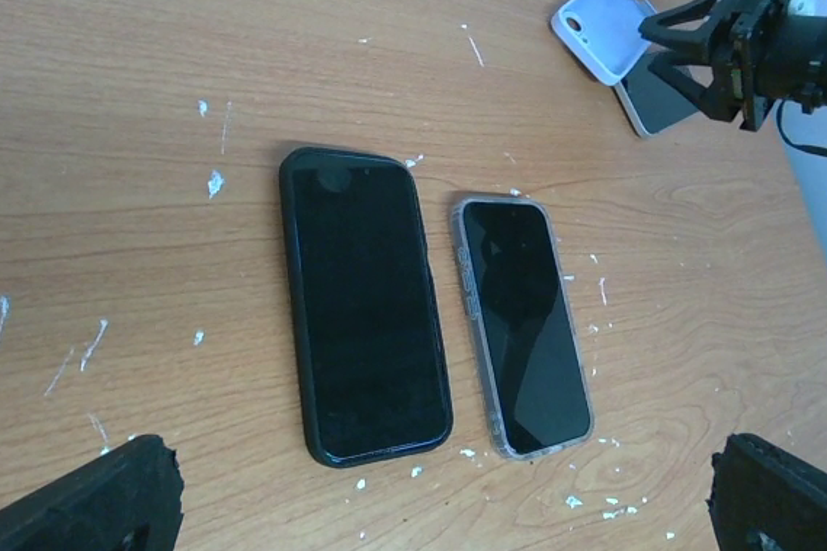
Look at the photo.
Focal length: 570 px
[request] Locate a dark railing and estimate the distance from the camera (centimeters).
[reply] I can't tell, because I don't see any dark railing.
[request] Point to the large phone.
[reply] [362, 326]
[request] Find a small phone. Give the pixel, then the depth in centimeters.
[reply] [523, 326], 33.3 cm
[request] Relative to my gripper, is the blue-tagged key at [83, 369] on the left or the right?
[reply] I don't see the blue-tagged key anywhere in the frame.
